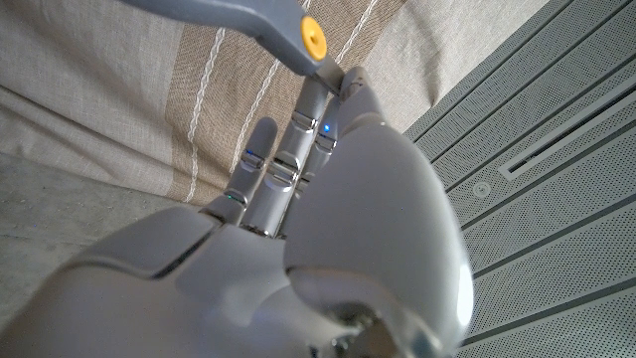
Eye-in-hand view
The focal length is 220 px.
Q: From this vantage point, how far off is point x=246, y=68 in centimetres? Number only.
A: 45.0
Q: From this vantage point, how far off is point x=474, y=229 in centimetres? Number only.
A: 107.8
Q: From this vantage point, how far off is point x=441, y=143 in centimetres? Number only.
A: 126.5
